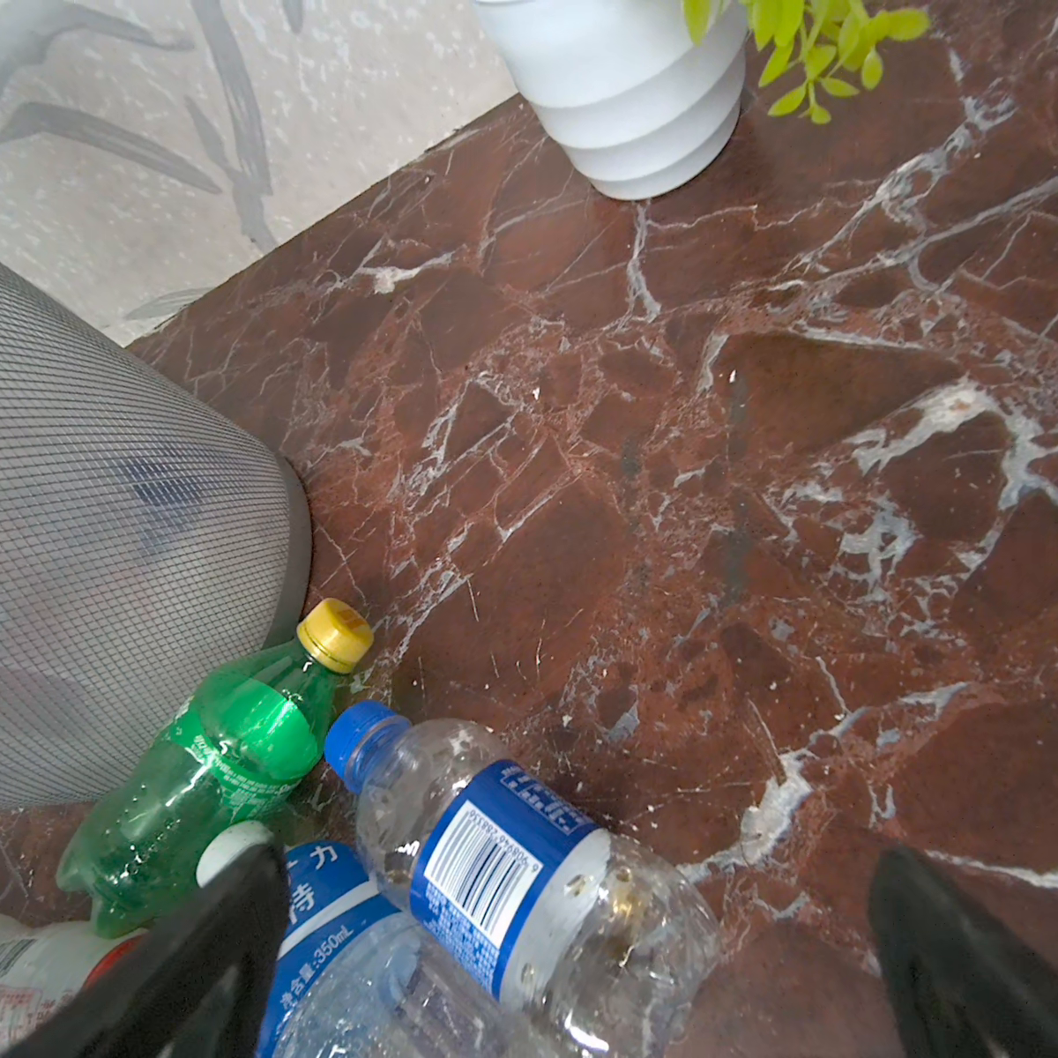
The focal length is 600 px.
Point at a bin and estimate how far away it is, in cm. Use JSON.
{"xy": [20, 549], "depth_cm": 22.6}
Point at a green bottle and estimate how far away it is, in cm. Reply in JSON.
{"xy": [214, 761], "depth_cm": 24.7}
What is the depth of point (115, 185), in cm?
45.3
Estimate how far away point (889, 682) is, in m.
0.205
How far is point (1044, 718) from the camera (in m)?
0.185
